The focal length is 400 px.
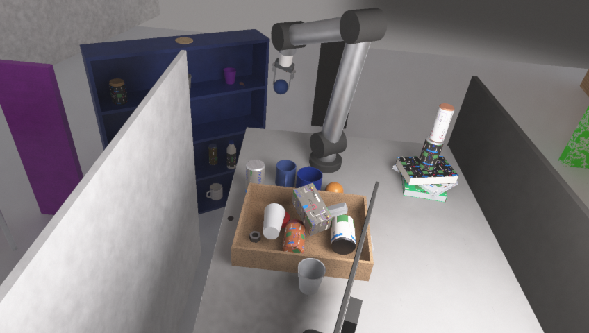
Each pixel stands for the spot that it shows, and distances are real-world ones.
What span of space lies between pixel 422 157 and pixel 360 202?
0.326m

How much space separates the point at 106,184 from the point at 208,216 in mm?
1593

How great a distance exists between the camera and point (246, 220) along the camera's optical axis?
1328 millimetres

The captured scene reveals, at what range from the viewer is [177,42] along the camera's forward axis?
78.36 inches

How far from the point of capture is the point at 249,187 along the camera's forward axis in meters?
1.353

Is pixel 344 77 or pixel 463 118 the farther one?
pixel 463 118

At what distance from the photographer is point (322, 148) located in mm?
1520

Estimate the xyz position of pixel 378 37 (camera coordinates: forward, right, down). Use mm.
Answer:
(1252, 259, -399)

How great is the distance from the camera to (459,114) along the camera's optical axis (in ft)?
5.725

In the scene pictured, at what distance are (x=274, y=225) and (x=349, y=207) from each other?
1.040 ft

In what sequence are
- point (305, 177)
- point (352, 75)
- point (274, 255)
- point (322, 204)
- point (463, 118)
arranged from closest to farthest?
point (274, 255)
point (322, 204)
point (352, 75)
point (305, 177)
point (463, 118)

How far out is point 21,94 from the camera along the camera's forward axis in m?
2.001

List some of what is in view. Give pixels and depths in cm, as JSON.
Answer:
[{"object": "can", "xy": [343, 234], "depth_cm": 120.6}, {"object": "ball", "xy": [280, 87], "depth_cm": 176.1}, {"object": "mug", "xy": [285, 175], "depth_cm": 142.9}]

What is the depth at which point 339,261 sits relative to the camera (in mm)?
1131

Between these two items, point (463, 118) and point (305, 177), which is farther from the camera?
point (463, 118)

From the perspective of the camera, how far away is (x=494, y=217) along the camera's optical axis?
138.0 cm

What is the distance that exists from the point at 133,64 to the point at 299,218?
1.277 m

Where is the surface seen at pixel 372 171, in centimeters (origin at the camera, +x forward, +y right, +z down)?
(161.9, 31.3, 2.1)
